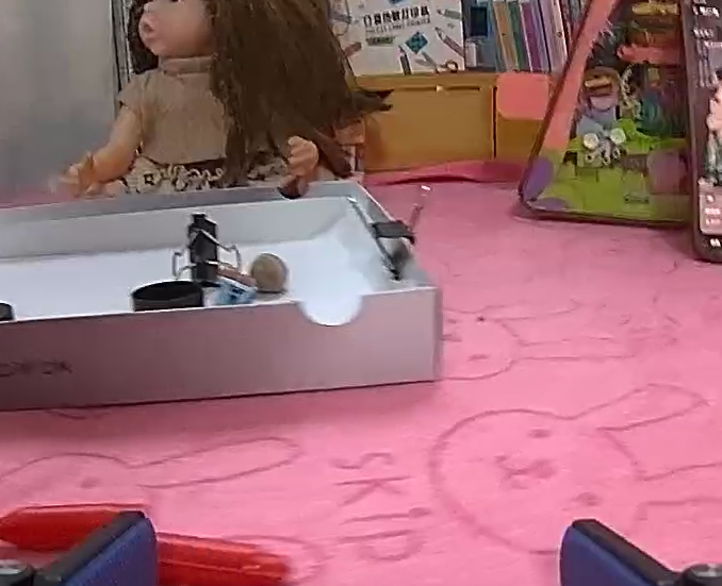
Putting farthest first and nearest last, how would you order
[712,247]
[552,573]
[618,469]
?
[712,247] > [618,469] > [552,573]

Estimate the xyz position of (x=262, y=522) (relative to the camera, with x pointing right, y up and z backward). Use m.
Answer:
(-0.026, -0.061, -0.204)

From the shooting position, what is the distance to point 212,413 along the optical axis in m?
0.267

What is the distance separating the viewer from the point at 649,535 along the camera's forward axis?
188mm

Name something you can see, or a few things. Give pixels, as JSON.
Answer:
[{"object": "red clip", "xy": [171, 550]}]

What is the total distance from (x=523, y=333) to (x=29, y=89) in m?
0.511

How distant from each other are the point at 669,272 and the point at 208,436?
27.6cm

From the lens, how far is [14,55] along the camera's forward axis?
631 mm

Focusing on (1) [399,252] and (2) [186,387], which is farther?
(1) [399,252]

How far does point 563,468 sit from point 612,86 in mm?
355

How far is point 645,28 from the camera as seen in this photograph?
48.2cm

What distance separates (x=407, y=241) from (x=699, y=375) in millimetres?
135

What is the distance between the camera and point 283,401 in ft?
0.894

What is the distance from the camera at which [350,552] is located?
0.190 meters

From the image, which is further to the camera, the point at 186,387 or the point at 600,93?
the point at 600,93

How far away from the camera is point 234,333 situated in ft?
0.876

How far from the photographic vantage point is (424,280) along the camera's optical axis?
0.300 metres

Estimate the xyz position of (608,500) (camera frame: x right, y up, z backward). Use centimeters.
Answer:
(6.8, -5.6, -20.5)
